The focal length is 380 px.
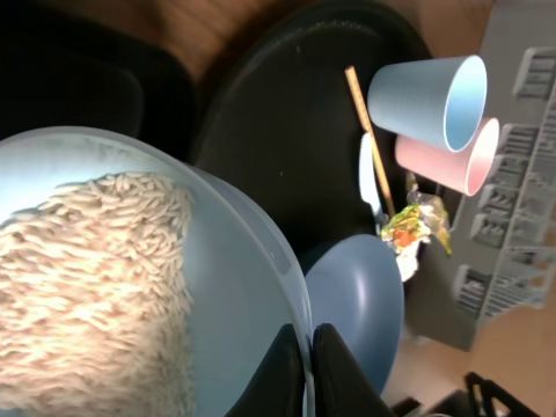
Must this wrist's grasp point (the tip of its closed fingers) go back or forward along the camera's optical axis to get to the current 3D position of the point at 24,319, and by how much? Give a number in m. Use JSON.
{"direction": "forward", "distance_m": 0.023}

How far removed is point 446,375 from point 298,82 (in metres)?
0.761

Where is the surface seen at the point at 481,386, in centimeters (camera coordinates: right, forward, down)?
(24.1, 42.4, 21.1)

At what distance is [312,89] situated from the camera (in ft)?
0.957

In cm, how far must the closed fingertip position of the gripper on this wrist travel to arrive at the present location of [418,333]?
47.8

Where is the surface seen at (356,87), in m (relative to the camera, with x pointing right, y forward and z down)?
(0.067, 0.317, -0.103)

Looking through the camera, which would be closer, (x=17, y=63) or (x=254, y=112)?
(x=17, y=63)

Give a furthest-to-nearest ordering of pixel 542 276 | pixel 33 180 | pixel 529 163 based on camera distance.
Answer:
pixel 542 276, pixel 529 163, pixel 33 180

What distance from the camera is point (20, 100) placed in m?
0.178

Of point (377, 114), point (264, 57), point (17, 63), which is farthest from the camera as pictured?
point (377, 114)

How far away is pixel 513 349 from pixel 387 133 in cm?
77.8

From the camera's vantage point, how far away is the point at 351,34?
0.303m

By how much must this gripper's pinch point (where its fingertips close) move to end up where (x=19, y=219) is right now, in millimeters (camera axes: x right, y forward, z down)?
(-83, 22, -31)

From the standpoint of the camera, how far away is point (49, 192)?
11.6 centimetres

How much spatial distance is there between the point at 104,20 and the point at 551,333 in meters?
1.013

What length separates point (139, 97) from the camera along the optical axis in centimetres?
21.0

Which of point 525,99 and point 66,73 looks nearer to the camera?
point 66,73

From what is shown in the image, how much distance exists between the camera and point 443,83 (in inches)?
10.70

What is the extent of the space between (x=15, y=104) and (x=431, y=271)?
1.584 feet

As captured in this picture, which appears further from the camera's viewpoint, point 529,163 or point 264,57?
point 529,163

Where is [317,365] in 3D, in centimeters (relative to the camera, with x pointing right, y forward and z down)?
(0.8, 7.7, 3.3)

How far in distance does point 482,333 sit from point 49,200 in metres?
1.031

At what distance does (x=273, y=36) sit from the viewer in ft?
0.812

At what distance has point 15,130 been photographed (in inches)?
7.08

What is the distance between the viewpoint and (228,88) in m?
0.243

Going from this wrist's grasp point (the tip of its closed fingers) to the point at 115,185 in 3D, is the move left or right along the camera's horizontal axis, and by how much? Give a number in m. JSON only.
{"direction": "left", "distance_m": 0.055}

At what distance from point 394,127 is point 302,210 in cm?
11.1
